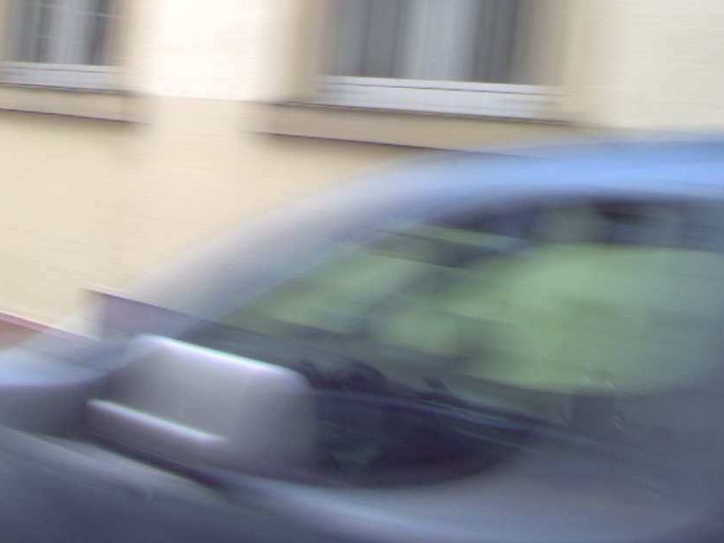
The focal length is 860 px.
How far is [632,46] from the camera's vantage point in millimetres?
3506

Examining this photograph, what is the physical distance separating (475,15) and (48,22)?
267 centimetres

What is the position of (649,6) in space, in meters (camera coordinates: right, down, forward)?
(1.10, -0.99, 3.47)

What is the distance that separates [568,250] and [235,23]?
3145 millimetres

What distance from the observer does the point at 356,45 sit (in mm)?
4182

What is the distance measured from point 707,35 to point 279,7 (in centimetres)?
185

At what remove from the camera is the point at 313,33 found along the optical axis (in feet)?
13.2

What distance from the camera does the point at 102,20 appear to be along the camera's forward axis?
15.7ft

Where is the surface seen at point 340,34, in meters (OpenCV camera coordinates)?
(-0.11, -1.10, 4.09)

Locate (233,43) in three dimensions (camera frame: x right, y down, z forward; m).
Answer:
(-0.65, -1.10, 4.21)

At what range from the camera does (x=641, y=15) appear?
11.4ft

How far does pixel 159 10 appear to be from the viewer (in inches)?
173

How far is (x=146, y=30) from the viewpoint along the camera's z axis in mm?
4424

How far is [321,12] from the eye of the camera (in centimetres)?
409

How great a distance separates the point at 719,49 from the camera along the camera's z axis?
134 inches
